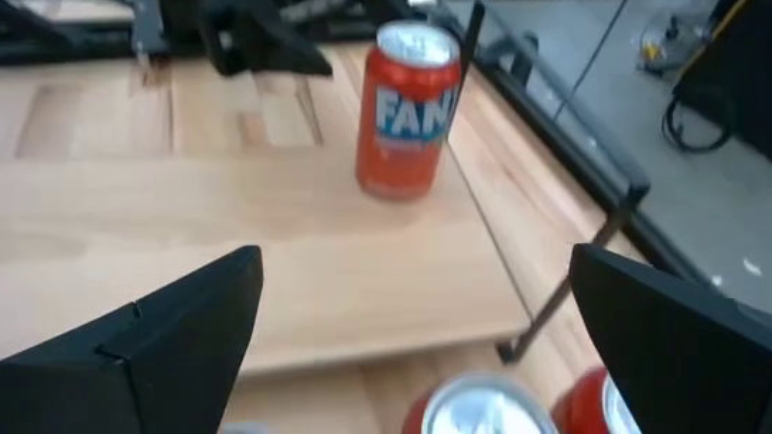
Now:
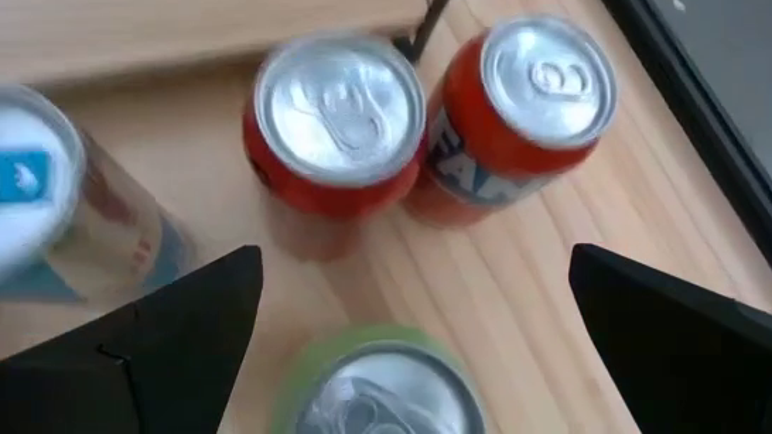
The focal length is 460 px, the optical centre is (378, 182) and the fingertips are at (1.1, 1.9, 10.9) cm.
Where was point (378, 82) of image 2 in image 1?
[518, 424]
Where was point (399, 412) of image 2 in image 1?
out of view
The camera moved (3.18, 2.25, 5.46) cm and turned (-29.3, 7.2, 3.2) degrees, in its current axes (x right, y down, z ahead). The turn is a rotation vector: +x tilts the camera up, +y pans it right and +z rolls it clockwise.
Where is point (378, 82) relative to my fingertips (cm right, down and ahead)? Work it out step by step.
In image 1: (518, 424)
Lens distortion: small
Corrected for the turn = (518, 424) rotated by (29.3, -7.2, -3.2) degrees = (449, 161)
Parallax in y = 161 - 82 = 79 px
Pixels from centre = 161 - 182 = -21 px
Depth = (focal length * move down - pixels from centre * move ahead) / parallax = (460 * 2.25 - (-21) * 5.46) / 79 = (1035 - (-114.66)) / 79 = 1149.66 / 79 = 14.6 cm
Right of the camera = (x - centre x) * depth / focal length = (378 - 378) * 14.6 / 460 = 0.0 cm
Down from the camera = (y - centre y) * depth / focal length = (82 - 182) * 14.6 / 460 = -3.2 cm
Offset = (right, down, depth) - fingertips = (0.0, -3.2, 14.6) - (1.1, 1.9, 10.9) = (-1.1, -5.1, 3.7) cm
Would closing now pinch that exact spot? no
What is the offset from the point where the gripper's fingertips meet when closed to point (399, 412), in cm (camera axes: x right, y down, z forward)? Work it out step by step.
In image 1: out of view, so can't triangulate
Estimated depth ≈ 12.3 cm
Right of the camera = (x - centre x) * depth / focal length = (399 - 378) * 12.3 / 460 = 0.6 cm
Down from the camera = (y - centre y) * depth / focal length = (412 - 182) * 12.3 / 460 = 6.2 cm
Offset = (right, down, depth) - fingertips = (0.6, 6.2, 12.3) - (1.1, 1.9, 10.9) = (-0.5, 4.3, 1.4) cm
Would closing now pinch that exact spot? no
